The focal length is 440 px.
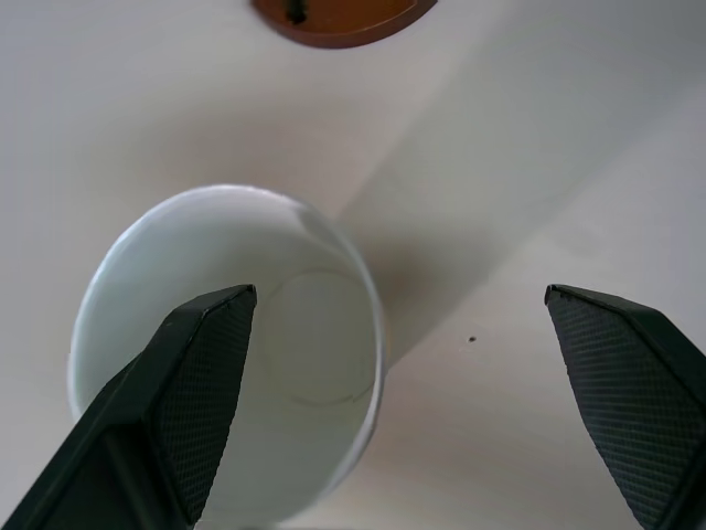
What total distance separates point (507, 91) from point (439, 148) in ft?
0.12

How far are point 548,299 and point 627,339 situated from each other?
0.03m

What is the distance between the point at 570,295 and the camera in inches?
3.64

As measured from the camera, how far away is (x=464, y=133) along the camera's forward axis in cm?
17.8

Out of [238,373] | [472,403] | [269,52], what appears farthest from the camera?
[269,52]

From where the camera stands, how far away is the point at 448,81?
181mm

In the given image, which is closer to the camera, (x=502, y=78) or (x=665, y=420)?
(x=665, y=420)

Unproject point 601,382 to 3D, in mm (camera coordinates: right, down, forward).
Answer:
(47, 22, 81)

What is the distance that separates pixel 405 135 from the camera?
0.18 m

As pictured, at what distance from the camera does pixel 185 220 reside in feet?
0.36

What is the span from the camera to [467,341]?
168 millimetres

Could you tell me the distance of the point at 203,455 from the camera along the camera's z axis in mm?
71

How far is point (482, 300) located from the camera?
0.17 meters

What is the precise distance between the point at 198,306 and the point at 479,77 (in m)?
0.15

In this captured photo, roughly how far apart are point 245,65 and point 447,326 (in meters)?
0.15

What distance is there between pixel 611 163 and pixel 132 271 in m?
0.17

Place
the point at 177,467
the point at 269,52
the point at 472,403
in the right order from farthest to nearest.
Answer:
the point at 269,52 > the point at 472,403 > the point at 177,467

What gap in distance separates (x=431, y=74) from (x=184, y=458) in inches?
6.74

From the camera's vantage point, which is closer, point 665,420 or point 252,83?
point 665,420

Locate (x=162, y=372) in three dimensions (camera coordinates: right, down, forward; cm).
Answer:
(-2.7, 1.5, 6.2)

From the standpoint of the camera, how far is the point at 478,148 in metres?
0.18

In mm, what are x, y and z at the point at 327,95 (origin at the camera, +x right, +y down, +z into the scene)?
(-12, -75, 191)

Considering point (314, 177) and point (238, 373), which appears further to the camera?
point (314, 177)
